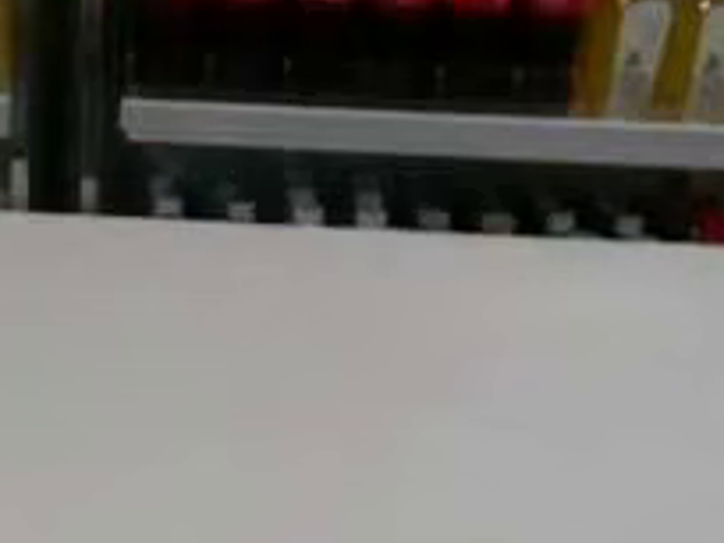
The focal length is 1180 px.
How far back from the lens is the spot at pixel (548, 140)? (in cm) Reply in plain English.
Looking through the camera, the spot at pixel (548, 140) is about 116.3 centimetres away.
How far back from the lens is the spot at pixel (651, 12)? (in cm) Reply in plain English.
Looking through the camera, the spot at pixel (651, 12) is about 116.0 centimetres away.
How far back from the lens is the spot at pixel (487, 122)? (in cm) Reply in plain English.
Looking through the camera, the spot at pixel (487, 122) is about 115.0 centimetres away.
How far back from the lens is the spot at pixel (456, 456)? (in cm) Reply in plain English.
Looking through the camera, the spot at pixel (456, 456) is about 45.8 centimetres away.
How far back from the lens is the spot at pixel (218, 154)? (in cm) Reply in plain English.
Looking through the camera, the spot at pixel (218, 154) is about 133.2 centimetres away.
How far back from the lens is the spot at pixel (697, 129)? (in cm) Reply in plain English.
Looking through the camera, the spot at pixel (697, 129) is about 117.9 centimetres away.
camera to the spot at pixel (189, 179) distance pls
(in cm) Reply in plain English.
The depth at the spot at pixel (189, 179) is 133.3 centimetres.
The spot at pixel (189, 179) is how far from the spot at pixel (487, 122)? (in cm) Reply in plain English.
Straight-line distance, the spot at pixel (487, 122) to the spot at pixel (189, 179): 35.8 centimetres.
